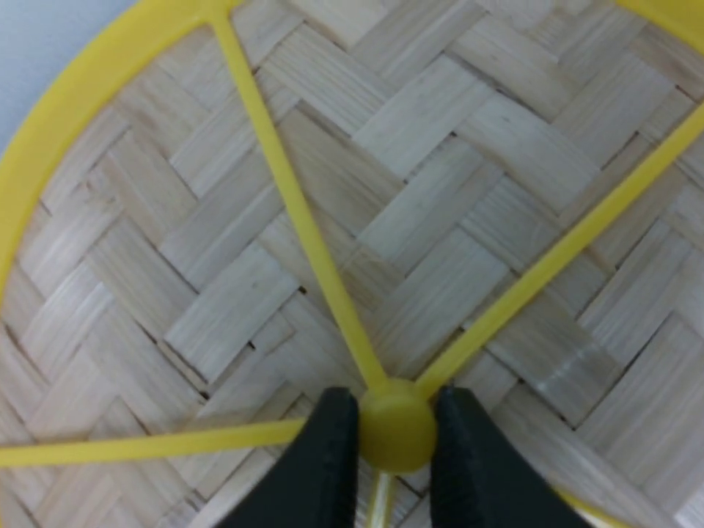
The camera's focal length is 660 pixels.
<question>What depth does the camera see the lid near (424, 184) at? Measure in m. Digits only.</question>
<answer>0.138</answer>
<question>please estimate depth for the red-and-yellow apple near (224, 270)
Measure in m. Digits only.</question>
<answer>No red-and-yellow apple in view.</answer>
